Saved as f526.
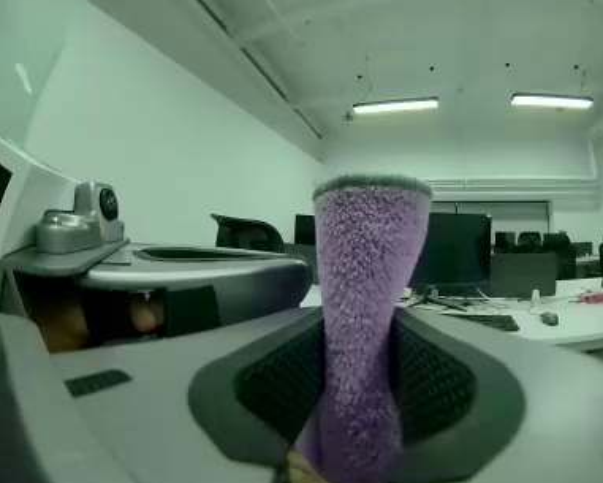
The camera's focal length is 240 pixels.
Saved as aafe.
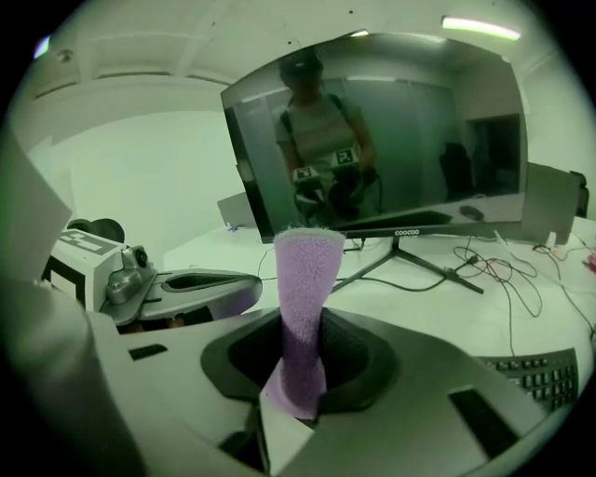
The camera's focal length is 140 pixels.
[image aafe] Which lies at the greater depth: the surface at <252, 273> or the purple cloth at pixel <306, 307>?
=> the surface at <252, 273>
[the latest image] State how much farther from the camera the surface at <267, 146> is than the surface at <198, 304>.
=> 0.147 m
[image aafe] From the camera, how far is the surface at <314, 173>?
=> 0.227 m
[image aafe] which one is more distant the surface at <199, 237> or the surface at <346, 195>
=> the surface at <199, 237>
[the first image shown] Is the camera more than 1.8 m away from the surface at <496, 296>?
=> nope
